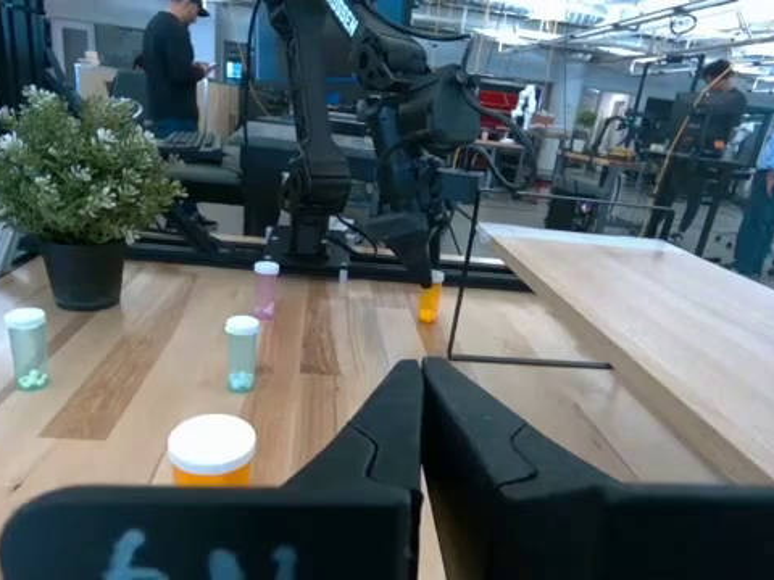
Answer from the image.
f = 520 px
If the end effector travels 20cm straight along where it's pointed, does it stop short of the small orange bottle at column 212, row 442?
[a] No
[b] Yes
a
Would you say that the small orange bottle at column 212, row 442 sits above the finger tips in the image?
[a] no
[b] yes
a
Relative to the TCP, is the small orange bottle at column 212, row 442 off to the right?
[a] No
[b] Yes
a
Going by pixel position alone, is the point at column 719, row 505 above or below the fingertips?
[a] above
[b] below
b
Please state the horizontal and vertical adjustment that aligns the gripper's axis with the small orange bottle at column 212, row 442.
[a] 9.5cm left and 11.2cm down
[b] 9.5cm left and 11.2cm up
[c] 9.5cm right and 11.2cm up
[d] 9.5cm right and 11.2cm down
a
